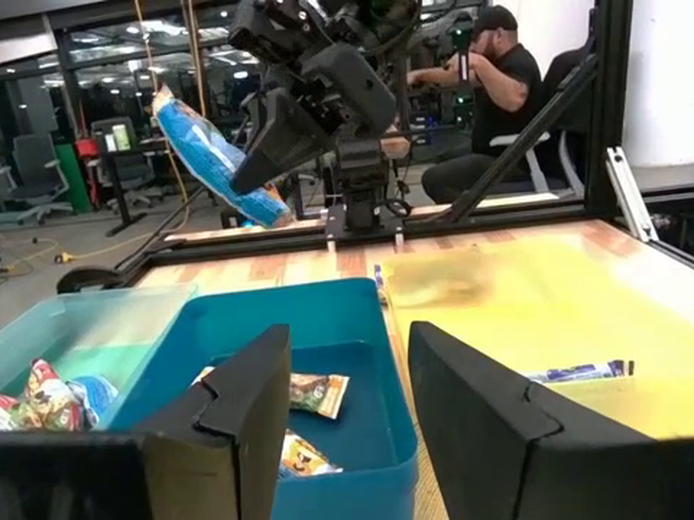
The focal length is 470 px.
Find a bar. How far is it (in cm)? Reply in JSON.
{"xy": [207, 150], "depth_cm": 33.7}
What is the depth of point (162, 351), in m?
0.398
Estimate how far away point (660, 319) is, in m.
0.326
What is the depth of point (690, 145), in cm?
281.0
